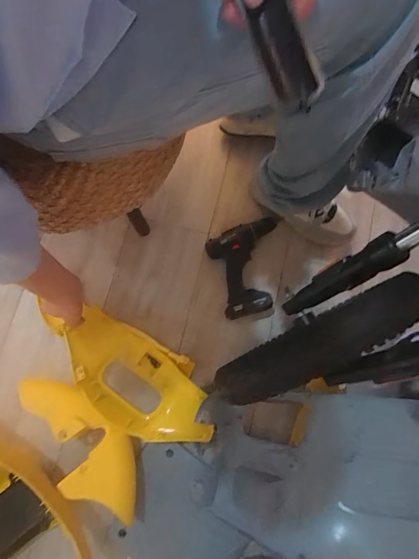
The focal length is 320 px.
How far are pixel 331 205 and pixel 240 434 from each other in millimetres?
547

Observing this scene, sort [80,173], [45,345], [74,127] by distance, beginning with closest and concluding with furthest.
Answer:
[74,127] < [80,173] < [45,345]

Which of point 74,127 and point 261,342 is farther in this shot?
point 261,342

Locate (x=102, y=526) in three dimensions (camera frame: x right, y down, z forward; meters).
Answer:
(-0.227, 0.523, 0.686)

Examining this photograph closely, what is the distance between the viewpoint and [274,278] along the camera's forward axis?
0.795 m

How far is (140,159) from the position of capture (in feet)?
1.697

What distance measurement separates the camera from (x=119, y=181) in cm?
52.0

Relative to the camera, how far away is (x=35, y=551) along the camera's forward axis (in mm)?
668

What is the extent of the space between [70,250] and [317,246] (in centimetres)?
59.1

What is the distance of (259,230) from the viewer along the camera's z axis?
77.0 cm

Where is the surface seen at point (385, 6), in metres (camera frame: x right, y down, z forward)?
(0.173, -0.268, 0.318)

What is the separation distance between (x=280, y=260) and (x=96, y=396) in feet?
1.692

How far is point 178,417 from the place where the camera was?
669mm

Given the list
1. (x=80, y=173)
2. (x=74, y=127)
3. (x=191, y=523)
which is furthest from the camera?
(x=191, y=523)

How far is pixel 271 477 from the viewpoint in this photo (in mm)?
635

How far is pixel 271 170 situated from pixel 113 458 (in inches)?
25.73

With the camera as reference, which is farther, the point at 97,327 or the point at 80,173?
the point at 97,327

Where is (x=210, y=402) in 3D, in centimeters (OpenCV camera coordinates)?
(0.3, 27.3, 72.0)

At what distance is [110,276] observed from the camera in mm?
785

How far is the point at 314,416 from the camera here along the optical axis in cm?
63.8

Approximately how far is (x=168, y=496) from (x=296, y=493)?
25.6cm

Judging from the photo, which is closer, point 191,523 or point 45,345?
point 191,523

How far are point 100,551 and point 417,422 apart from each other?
0.677 m
